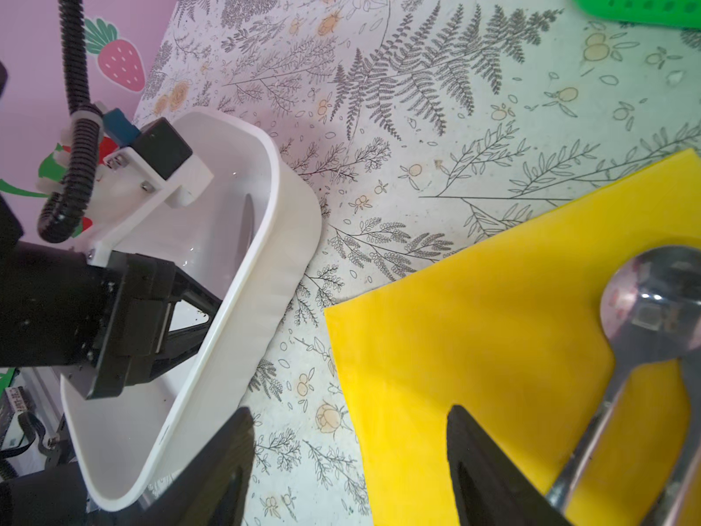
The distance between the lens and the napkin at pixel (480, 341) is 0.155 m.
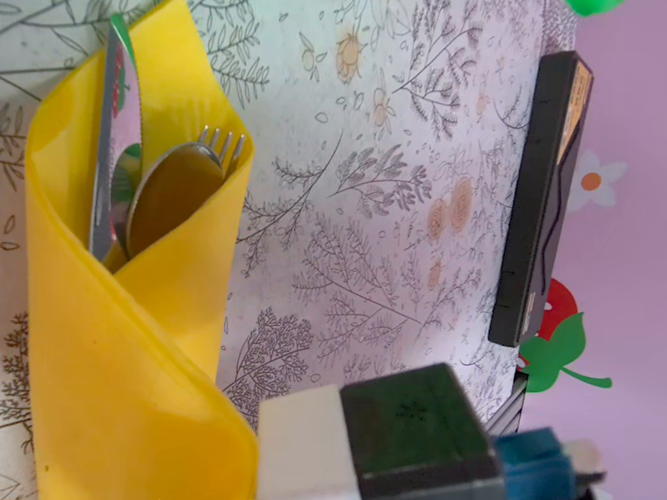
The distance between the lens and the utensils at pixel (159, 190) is 0.137 m.
